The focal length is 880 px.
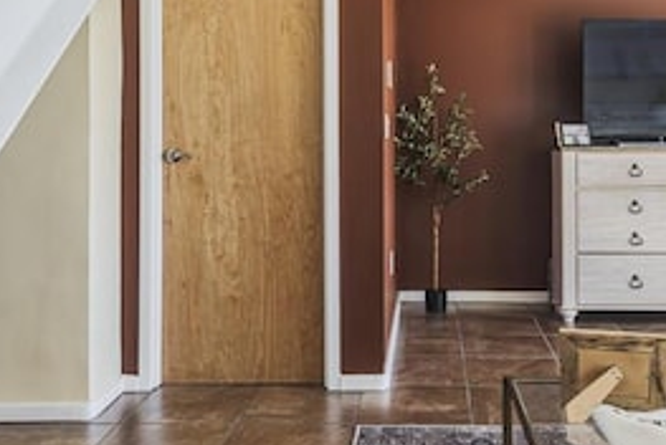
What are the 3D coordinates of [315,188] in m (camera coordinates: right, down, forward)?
(-0.08, -0.17, 4.07)

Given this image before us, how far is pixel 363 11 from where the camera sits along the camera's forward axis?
387cm

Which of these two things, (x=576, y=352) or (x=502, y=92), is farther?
(x=502, y=92)

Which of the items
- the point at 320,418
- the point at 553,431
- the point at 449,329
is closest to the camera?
the point at 553,431

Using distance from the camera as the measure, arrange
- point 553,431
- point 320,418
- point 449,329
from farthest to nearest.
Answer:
1. point 449,329
2. point 320,418
3. point 553,431

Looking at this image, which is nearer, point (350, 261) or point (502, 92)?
point (350, 261)

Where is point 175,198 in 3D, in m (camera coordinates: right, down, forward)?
(-0.72, -0.12, 4.13)

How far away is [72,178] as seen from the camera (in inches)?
145

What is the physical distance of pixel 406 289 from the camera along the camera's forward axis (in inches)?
229

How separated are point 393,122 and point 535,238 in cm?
131

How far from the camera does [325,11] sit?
153 inches

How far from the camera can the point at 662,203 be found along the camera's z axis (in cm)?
511

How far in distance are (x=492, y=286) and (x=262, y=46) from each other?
256cm

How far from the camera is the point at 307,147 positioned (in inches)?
160

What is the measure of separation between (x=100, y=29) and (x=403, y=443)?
210cm

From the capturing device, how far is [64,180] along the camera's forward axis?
3691 mm

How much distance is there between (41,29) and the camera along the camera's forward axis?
117 centimetres

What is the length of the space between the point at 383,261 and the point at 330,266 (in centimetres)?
24

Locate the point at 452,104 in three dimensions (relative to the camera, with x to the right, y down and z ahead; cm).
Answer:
(78, -77, 565)

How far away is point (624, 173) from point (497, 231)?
96 cm

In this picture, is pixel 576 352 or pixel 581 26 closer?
pixel 576 352

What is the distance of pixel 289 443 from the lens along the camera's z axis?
11.2 ft

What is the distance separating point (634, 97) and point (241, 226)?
2.70 m
